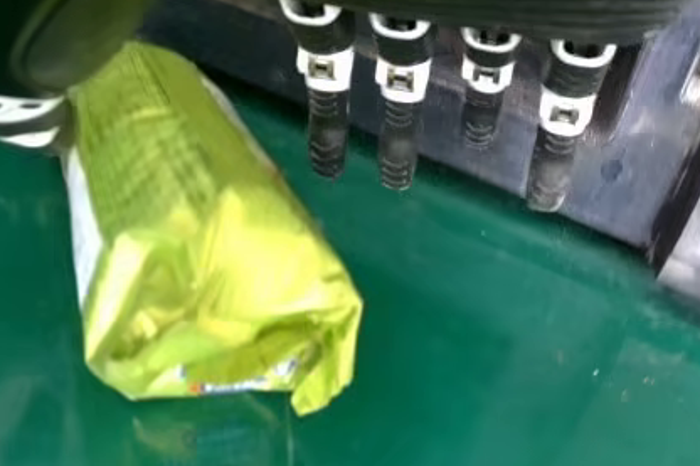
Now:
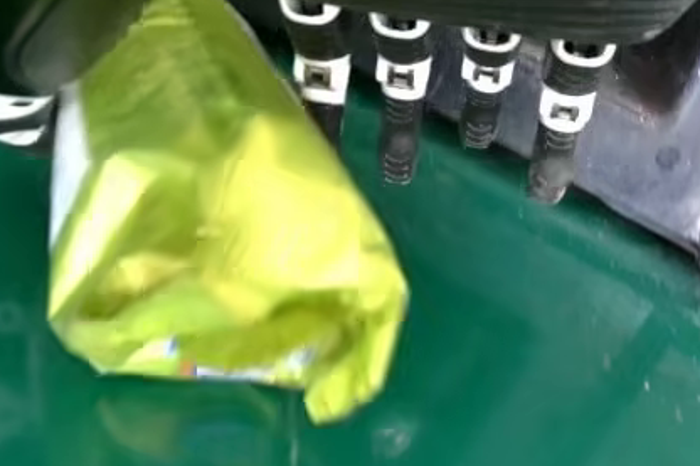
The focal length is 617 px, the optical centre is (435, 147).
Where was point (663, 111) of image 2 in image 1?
[604, 129]
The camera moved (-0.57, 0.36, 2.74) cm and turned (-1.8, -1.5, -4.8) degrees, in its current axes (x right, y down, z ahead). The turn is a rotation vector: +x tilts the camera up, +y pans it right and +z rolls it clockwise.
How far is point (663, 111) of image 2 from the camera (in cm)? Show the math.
Same point in image 1: (604, 129)
Lens distortion: too large to triangulate
Depth by eye ~ 19.4 cm
